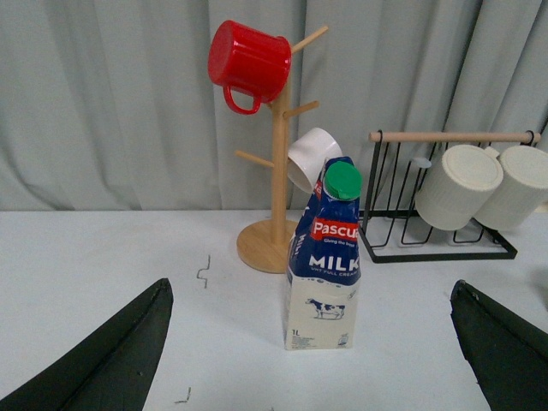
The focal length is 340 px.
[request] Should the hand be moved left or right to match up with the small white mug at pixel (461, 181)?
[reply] I'm going with right.
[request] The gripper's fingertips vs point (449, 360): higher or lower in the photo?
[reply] The gripper's fingertips are higher in the photo.
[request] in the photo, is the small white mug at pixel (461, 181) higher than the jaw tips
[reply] Yes.
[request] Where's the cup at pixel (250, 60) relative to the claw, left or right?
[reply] Looks like left.
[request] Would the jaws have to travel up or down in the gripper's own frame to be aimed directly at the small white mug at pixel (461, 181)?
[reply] Move the gripper down.
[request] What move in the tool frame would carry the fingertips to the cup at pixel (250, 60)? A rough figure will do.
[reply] Shift 1 in to the left, 1 in up and 12 in forward.
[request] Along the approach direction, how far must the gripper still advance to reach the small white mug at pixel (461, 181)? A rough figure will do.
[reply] About 12 in along the axis.
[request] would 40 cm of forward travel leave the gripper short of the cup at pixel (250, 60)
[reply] No
